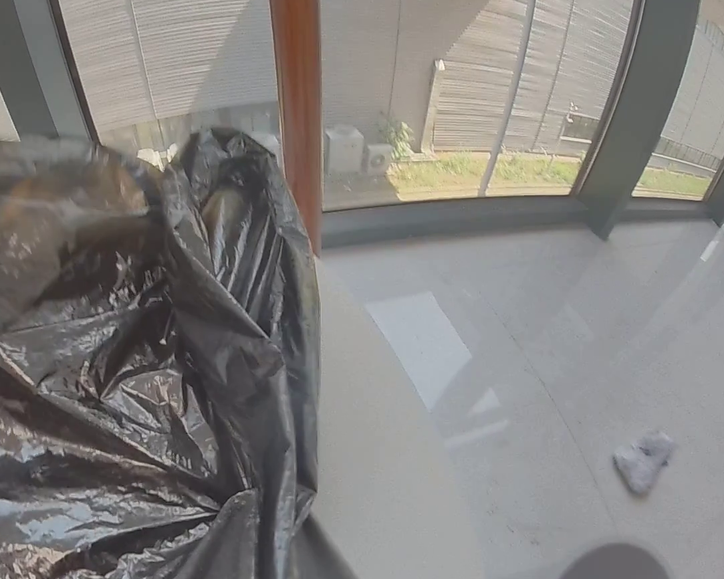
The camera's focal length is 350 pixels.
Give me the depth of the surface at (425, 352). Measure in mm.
It's 705 mm away.
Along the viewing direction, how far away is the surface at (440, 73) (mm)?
Close to 739 mm.
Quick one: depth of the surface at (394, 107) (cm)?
Around 75.6 cm.
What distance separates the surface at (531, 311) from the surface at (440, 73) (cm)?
Roughly 57.9 cm in a straight line.
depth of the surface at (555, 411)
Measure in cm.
Roughly 66.6 cm from the viewpoint.
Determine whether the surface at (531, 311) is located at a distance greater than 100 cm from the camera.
Nope.
